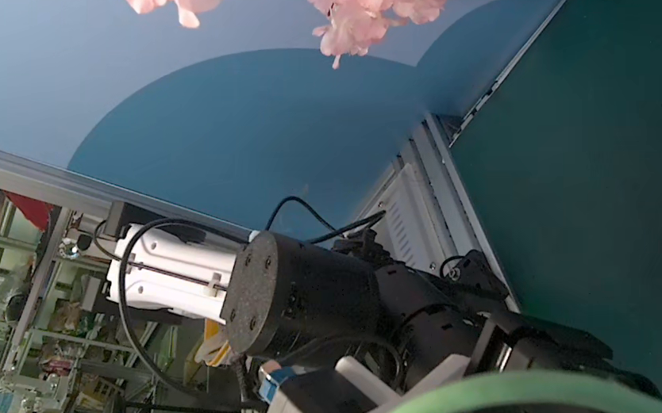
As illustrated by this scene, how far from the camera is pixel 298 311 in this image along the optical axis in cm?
23.5

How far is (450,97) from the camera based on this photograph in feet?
2.31

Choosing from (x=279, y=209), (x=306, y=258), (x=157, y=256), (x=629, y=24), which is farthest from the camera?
(x=279, y=209)

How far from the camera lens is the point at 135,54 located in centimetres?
62.0

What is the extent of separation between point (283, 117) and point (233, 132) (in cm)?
7.1

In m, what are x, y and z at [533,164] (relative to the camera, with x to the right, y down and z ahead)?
(0.204, -0.041, 0.535)

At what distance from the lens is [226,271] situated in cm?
39.3

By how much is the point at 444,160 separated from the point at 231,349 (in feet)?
1.53

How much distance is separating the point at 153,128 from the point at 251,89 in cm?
13.8

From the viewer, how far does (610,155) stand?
46.3 cm

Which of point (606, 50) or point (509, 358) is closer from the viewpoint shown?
point (509, 358)

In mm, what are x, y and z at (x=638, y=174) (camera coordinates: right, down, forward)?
(251, -25, 434)

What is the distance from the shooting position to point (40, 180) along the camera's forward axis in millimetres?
712

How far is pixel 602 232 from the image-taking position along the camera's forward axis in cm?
44.8

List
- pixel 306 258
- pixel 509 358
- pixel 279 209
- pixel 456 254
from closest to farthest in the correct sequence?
pixel 509 358 < pixel 306 258 < pixel 456 254 < pixel 279 209

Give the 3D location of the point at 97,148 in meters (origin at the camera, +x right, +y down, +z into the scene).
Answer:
(-0.308, -0.073, 0.705)

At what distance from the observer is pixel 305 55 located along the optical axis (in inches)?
25.33

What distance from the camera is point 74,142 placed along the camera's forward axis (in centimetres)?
69.8

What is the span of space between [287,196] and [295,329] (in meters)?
0.57

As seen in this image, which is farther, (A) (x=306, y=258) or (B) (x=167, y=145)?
(B) (x=167, y=145)

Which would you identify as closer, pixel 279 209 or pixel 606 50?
pixel 606 50

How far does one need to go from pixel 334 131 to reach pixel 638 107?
0.38 m

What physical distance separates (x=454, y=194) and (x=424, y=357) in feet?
1.35
